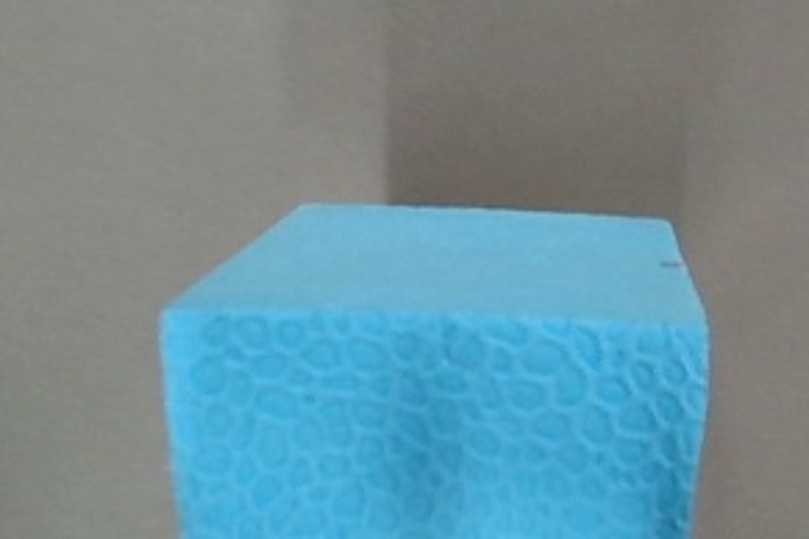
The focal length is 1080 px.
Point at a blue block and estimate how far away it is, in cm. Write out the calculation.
Pixel: (437, 409)
Edges: (175, 496), (688, 525)
Apparent size = √((688 - 175)² + (525 - 496)²) = 514 px
Physical size ≈ 5.5 cm
Distance = focal length · physical size / apparent size = 1080 · 5.5 / 514 = 11.6 cm
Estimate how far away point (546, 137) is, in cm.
22.2
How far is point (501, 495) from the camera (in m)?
0.113
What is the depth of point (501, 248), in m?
0.142
